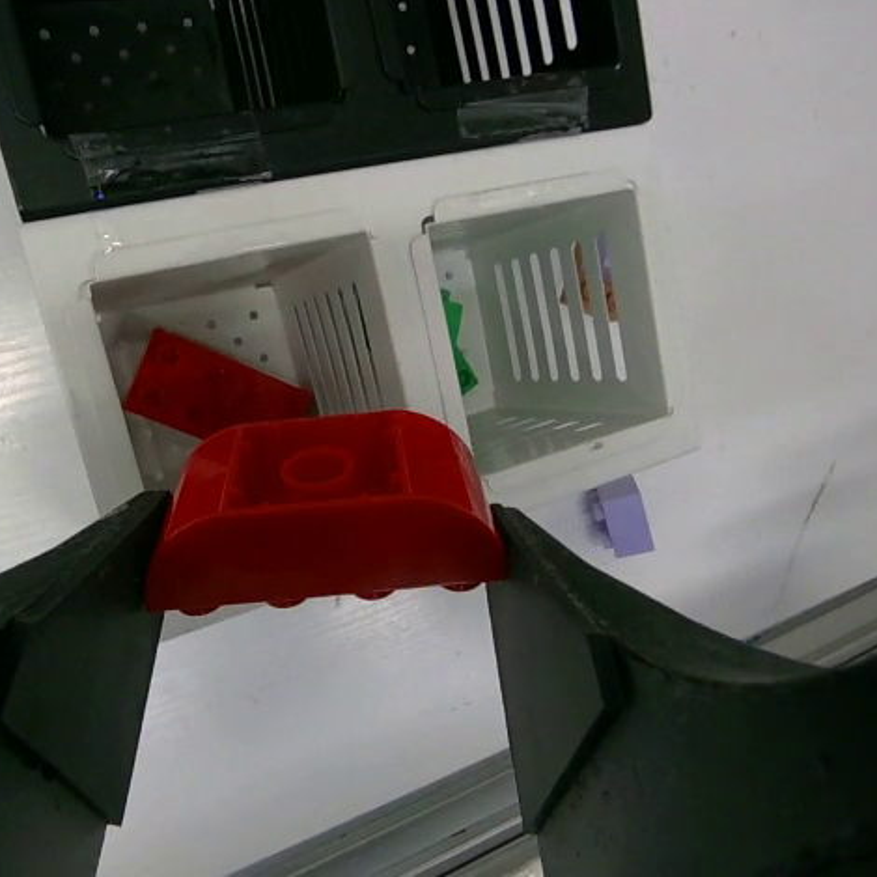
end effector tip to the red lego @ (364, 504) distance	31 mm.
